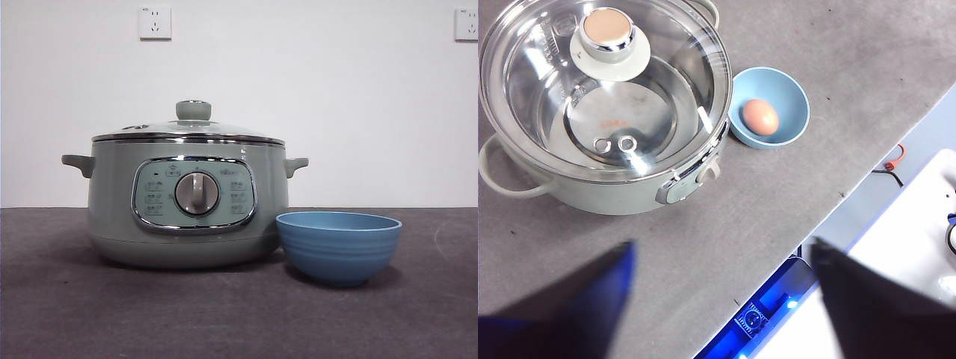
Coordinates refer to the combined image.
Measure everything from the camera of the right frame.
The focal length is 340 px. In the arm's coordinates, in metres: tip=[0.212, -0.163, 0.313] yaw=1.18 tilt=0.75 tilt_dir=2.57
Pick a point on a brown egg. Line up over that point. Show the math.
Brown egg: at (761, 116)
Spot straight below the gripper: (683, 293)
Gap right in the picture ≈ 0.100 m
Gap up in the picture ≈ 0.234 m
Picture right, in the arm's axes = (cos(yaw), sin(yaw)) = (cos(1.18), sin(1.18)) = (0.381, 0.925)
Picture up, in the arm's axes = (-sin(yaw), cos(yaw)) = (-0.925, 0.381)
Move = gap right × picture right + gap up × picture up = 0.100 × (0.381, 0.925) + 0.234 × (-0.925, 0.381) = (-0.178, 0.182) m
New position = tip + move = (0.212, -0.163) + (-0.178, 0.182) = (0.034, 0.019) m
Length of the move = √((-0.178)² + 0.182²) = 0.255 m
Lined up before the move (within 0.02 m)? 0.255 ≥ 0.02, so no
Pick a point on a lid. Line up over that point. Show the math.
Lid: at (665, 67)
Spot straight below the gripper: (683, 293)
Gap right in the picture ≈ -0.036 m
Gap up in the picture ≈ 0.284 m
Picture right, in the arm's axes = (cos(yaw), sin(yaw)) = (cos(1.18), sin(1.18)) = (0.381, 0.925)
Picture up, in the arm's axes = (-sin(yaw), cos(yaw)) = (-0.925, 0.381)
Move = gap right × picture right + gap up × picture up = -0.036 × (0.381, 0.925) + 0.284 × (-0.925, 0.381) = (-0.276, 0.075) m
New position = tip + move = (0.212, -0.163) + (-0.276, 0.075) = (-0.064, -0.088) m
Length of the move = √((-0.276)² + 0.075²) = 0.286 m
Lined up before the move (within 0.02 m)? 0.286 ≥ 0.02, so no
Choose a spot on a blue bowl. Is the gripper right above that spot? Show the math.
Blue bowl: at (795, 92)
Spot straight below the gripper: (683, 293)
Gap right in the picture ≈ 0.145 m
Gap up in the picture ≈ 0.261 m
Picture right, in the arm's axes = (cos(yaw), sin(yaw)) = (cos(1.18), sin(1.18)) = (0.381, 0.925)
Picture up, in the arm's axes = (-sin(yaw), cos(yaw)) = (-0.925, 0.381)
Move = gap right × picture right + gap up × picture up = 0.145 × (0.381, 0.925) + 0.261 × (-0.925, 0.381) = (-0.186, 0.234) m
New position = tip + move = (0.212, -0.163) + (-0.186, 0.234) = (0.026, 0.071) m
Length of the move = √((-0.186)² + 0.234²) = 0.299 m
Lined up (within 0.02 m)? 0.299 ≥ 0.02, so no
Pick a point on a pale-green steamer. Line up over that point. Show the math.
Pale-green steamer: at (591, 196)
Spot straight below the gripper: (683, 293)
Gap right in the picture ≈ -0.099 m
Gap up in the picture ≈ 0.086 m
Picture right, in the arm's axes = (cos(yaw), sin(yaw)) = (cos(1.18), sin(1.18)) = (0.381, 0.925)
Picture up, in the arm's axes = (-sin(yaw), cos(yaw)) = (-0.925, 0.381)
Move = gap right × picture right + gap up × picture up = -0.099 × (0.381, 0.925) + 0.086 × (-0.925, 0.381) = (-0.117, -0.059) m
New position = tip + move = (0.212, -0.163) + (-0.117, -0.059) = (0.095, -0.222) m
Length of the move = √((-0.117)² + (-0.059)²) = 0.131 m
Lined up before the move (within 0.02 m)? 0.131 ≥ 0.02, so no
